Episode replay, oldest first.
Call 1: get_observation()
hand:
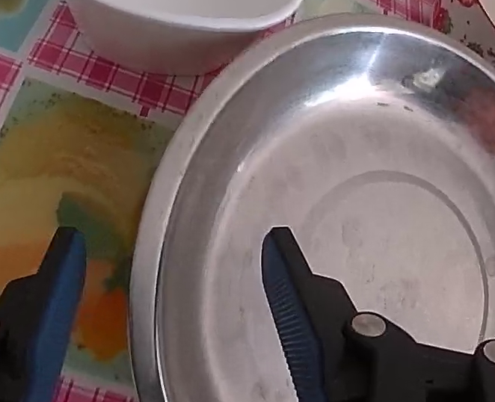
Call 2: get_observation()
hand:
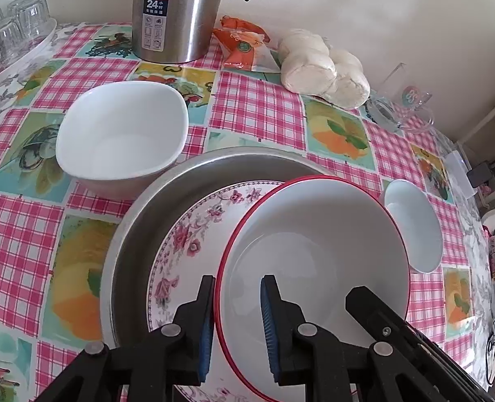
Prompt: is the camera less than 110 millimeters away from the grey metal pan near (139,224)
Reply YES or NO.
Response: NO

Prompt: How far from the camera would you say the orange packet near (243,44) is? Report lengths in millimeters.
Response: roughly 313 millimeters

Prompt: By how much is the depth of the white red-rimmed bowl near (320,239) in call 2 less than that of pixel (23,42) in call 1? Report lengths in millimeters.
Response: 32 millimeters

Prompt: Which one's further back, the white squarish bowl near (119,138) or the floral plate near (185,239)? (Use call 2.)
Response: the white squarish bowl

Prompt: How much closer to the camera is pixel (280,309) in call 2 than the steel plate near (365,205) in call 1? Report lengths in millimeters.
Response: 104 millimeters

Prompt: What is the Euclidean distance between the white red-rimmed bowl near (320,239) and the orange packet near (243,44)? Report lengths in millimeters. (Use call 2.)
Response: roughly 301 millimeters

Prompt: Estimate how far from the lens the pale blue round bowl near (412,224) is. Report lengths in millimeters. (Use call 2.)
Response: roughly 267 millimeters

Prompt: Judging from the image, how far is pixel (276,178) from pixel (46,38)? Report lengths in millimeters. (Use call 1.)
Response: roughly 126 millimeters

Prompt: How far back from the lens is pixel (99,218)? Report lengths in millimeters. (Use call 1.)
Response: roughly 182 millimeters

